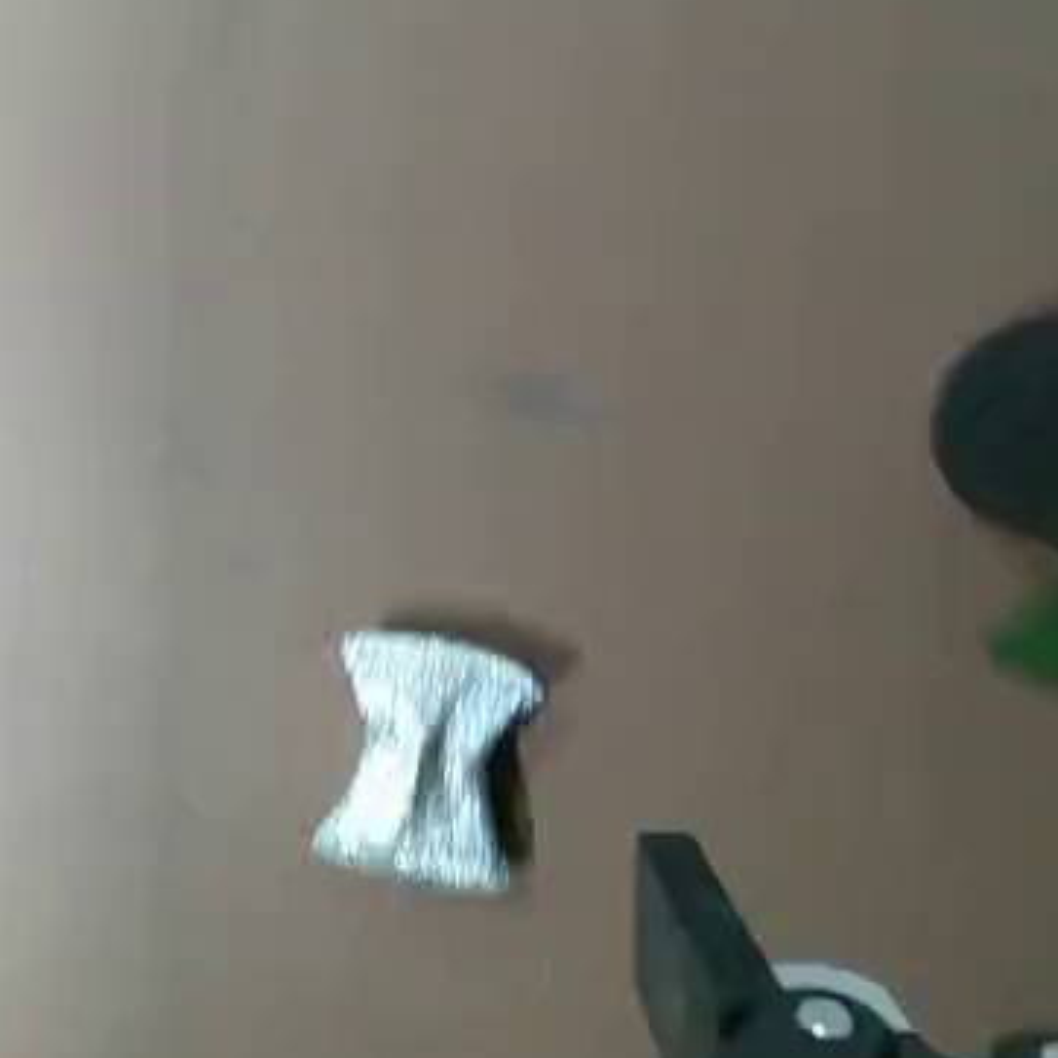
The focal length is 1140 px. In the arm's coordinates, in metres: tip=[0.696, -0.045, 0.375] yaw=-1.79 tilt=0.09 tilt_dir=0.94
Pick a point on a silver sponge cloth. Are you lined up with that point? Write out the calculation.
Silver sponge cloth: pixel (436, 694)
Going straight down, the gripper lands at: (426, 504)
Error right in the image ≈ 0.005 m
Error up in the image ≈ -0.087 m
Image right, in the arm's axes = (cos(yaw), sin(yaw)) = (cos(-1.79), sin(-1.79)) = (-0.217, -0.976)
Image up, in the arm's axes = (-sin(yaw), cos(yaw)) = (0.976, -0.217)
Move = error right × image right + error up × image up = 0.005 × (-0.217, -0.976) + (-0.087) × (0.976, -0.217) = (-0.086, 0.014) m
New position = tip + move = (0.696, -0.045) + (-0.086, 0.014) = (0.610, -0.031) m
Length of the move = √((-0.086)² + 0.014²) = 0.087 m
Lined up (within 0.02 m)? 0.087 ≥ 0.02, so no
